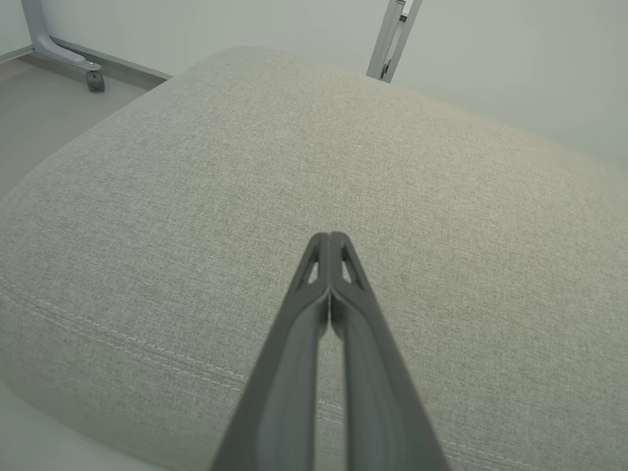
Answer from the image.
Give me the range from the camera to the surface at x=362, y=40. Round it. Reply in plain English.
The surface at x=362, y=40 has a depth from the camera of 70 cm.
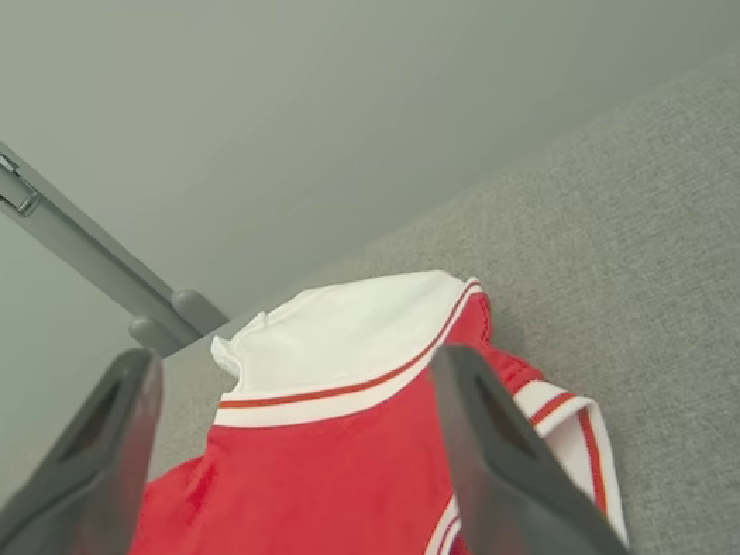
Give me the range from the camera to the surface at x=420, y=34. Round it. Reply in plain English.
The surface at x=420, y=34 has a depth from the camera of 59 cm.
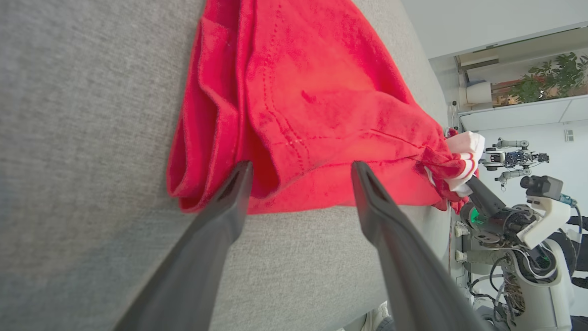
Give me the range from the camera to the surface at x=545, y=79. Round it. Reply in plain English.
The surface at x=545, y=79 has a depth from the camera of 300 cm.
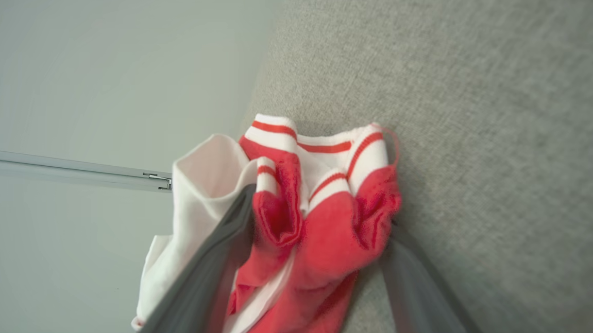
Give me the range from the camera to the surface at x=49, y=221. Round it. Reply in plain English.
The surface at x=49, y=221 has a depth from the camera of 67 cm.
